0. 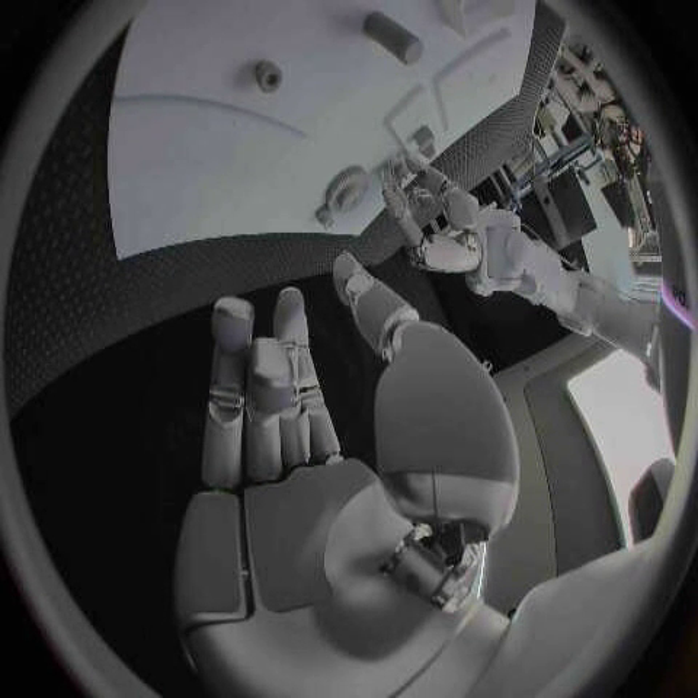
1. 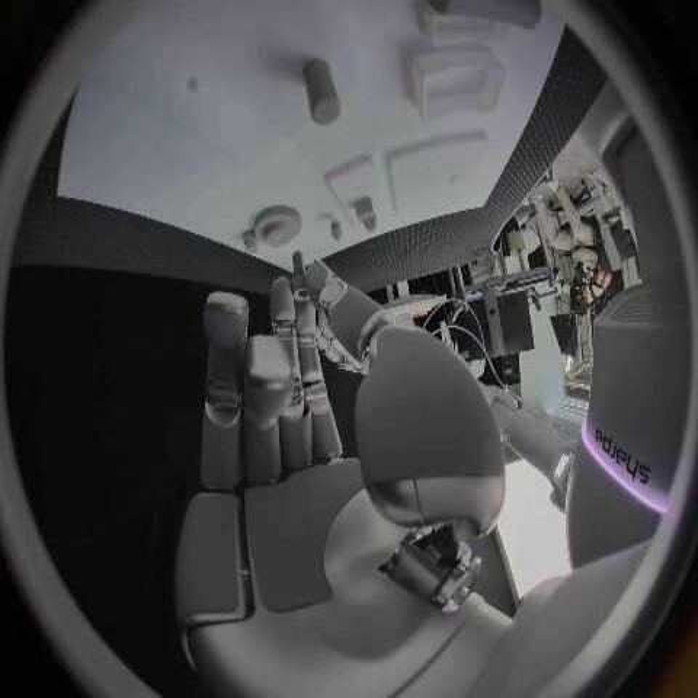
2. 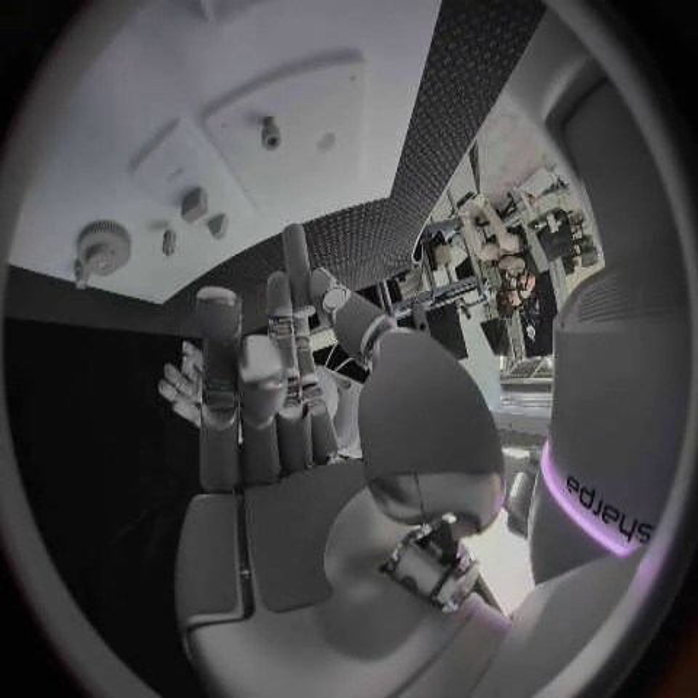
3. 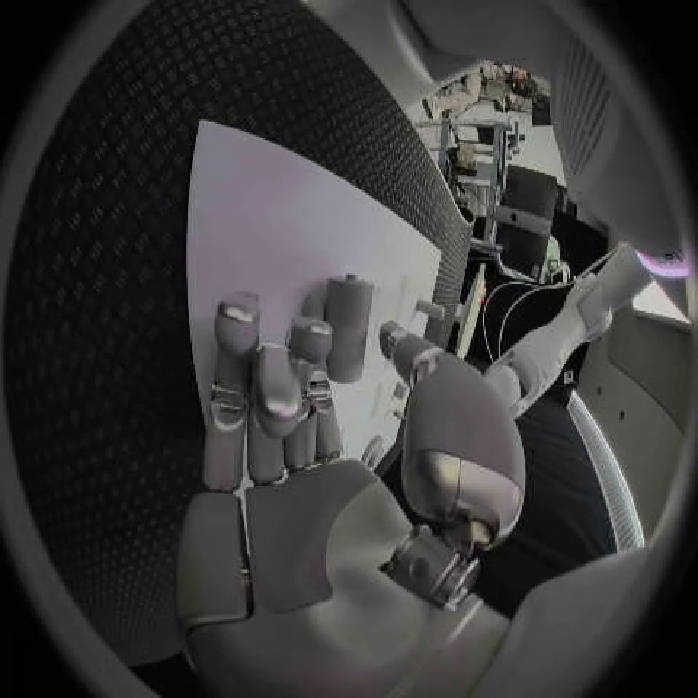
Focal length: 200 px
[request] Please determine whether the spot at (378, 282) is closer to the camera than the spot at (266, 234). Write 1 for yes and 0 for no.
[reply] 0
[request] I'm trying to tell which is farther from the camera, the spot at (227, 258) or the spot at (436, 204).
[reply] The spot at (436, 204) is further.
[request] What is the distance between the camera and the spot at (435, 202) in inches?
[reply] It's 10.3 inches away.
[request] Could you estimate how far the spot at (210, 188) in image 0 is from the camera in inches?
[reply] Roughly 4.5 inches.
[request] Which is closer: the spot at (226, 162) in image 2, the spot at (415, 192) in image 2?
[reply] The spot at (226, 162) in image 2 is nearer the lens.
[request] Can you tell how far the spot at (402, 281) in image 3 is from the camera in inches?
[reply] Estimated at 9.1 inches.
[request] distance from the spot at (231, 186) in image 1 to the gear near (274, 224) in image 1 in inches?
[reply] Approximately 2.6 inches.
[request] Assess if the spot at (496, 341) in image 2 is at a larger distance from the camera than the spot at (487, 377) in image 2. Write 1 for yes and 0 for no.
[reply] 0
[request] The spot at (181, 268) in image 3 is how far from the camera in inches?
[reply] Around 2.9 inches.
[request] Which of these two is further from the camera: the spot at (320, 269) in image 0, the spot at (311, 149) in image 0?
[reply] The spot at (320, 269) in image 0, I'd say.
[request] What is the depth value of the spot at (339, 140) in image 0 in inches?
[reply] Roughly 5.9 inches from the viewpoint.
